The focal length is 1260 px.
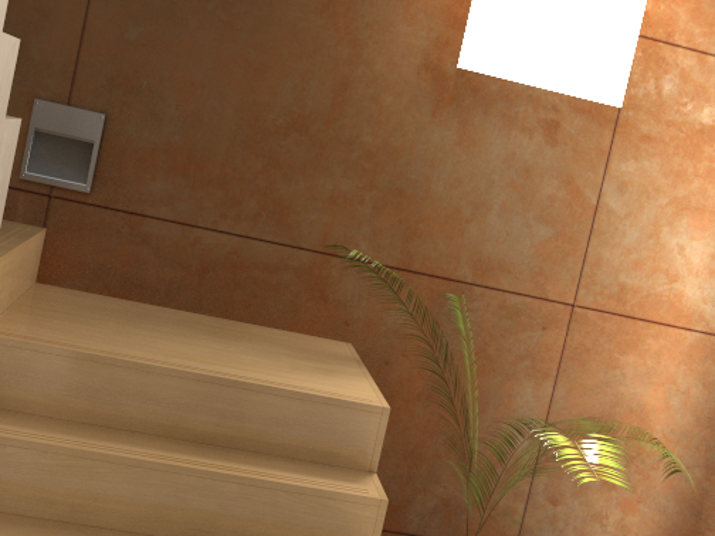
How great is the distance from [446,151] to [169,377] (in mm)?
1455

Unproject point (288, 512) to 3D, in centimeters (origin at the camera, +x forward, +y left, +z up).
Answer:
(310, 17, -60)

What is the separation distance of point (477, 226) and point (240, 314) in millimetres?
862

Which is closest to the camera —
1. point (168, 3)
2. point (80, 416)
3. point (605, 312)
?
point (80, 416)

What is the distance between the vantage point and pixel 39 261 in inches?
164

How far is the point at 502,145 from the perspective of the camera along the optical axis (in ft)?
14.2

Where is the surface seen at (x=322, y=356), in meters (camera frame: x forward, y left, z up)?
(3.94, 0.11, -0.28)

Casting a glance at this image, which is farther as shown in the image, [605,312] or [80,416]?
[605,312]

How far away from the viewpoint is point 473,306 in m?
4.37

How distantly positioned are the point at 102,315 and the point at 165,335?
236mm

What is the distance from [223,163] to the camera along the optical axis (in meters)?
4.23

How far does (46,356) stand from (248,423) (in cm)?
53

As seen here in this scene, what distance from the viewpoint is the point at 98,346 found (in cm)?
336

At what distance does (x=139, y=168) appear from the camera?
4.19 m

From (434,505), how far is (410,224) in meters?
1.00

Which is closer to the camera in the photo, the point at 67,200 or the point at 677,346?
the point at 67,200

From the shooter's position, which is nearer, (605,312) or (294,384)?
(294,384)

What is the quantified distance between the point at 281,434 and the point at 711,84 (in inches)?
82.5

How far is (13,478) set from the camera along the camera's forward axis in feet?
9.89

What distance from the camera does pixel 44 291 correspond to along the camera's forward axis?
13.3 ft

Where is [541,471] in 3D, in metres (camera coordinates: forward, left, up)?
(4.47, -0.66, -0.73)

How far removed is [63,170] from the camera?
4168 millimetres

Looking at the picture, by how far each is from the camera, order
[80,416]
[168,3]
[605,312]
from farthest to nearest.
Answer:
[605,312], [168,3], [80,416]
